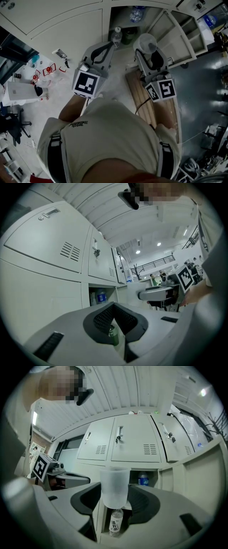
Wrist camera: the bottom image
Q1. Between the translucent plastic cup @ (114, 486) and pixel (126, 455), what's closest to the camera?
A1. the translucent plastic cup @ (114, 486)

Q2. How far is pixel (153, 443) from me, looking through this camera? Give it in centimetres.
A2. 25.8 centimetres

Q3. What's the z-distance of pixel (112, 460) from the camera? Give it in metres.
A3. 0.289 metres

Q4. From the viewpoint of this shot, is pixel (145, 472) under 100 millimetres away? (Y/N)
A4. N

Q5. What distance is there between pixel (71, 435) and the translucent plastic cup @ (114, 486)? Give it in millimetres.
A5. 2811 millimetres

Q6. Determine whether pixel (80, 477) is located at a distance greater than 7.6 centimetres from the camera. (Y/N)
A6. Y

